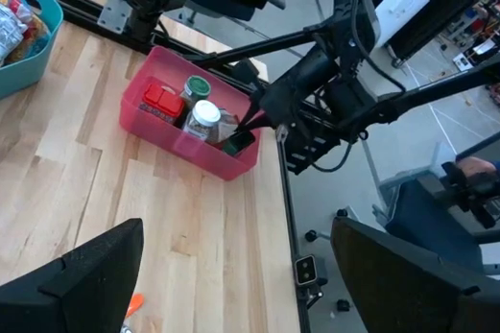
[request] gripper pushed 22 cm where it points... still short of the green-lidded jar at x=198, y=87?
Options: No | Yes
[reply] Yes
[request] In the end effector's frame, what is the left/right and up/down move toward the green-lidded jar at x=198, y=87?
Options: right: 3.2 cm; up: 1.6 cm | left: 3.2 cm; up: 1.6 cm
[reply] left: 3.2 cm; up: 1.6 cm
